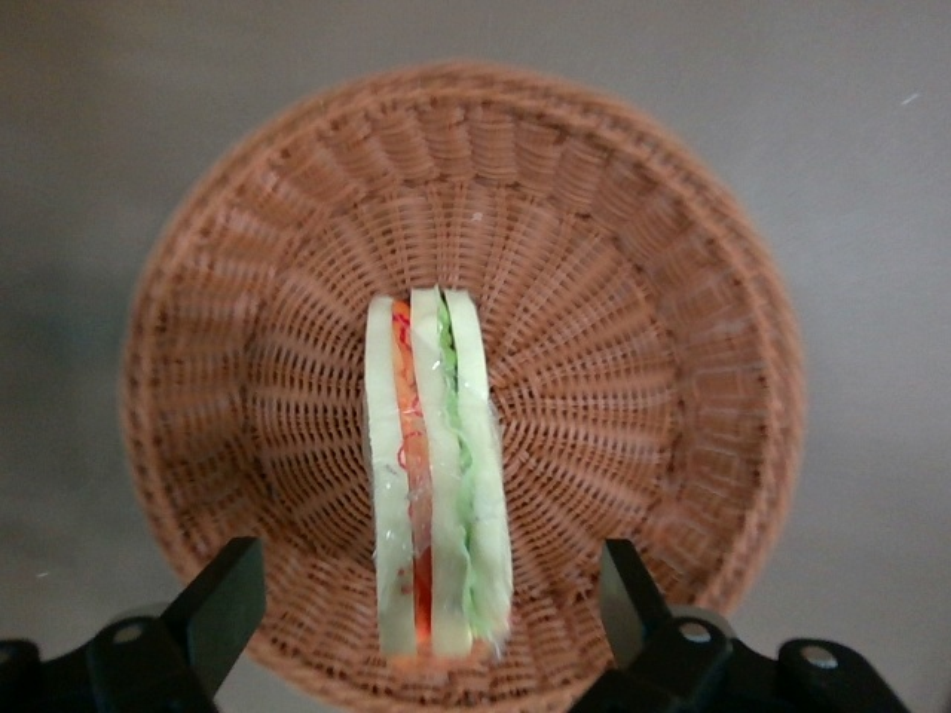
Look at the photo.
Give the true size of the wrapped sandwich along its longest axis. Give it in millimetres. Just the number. 151
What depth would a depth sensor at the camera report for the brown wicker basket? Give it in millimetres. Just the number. 280
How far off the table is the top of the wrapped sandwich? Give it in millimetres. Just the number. 115
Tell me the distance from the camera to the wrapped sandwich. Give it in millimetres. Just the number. 200
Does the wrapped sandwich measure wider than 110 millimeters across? No
